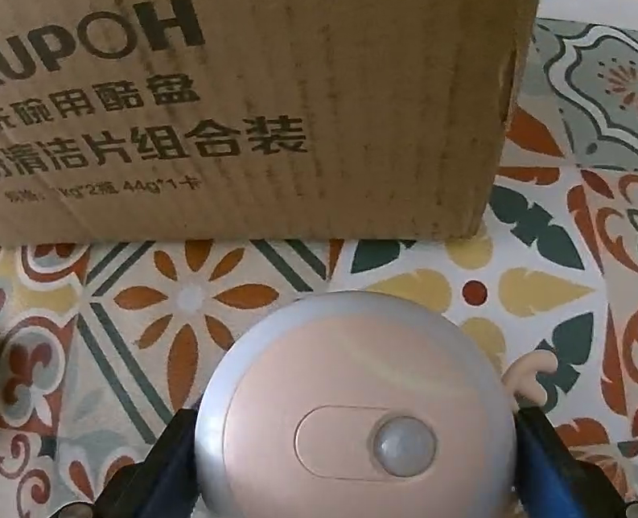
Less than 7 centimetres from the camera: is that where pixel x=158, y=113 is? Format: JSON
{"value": false}
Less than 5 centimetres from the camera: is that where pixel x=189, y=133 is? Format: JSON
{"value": false}
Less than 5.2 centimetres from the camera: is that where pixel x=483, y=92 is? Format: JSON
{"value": false}
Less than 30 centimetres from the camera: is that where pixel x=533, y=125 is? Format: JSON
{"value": true}
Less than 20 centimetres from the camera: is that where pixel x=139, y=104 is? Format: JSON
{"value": true}
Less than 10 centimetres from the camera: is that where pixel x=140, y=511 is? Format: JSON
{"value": true}
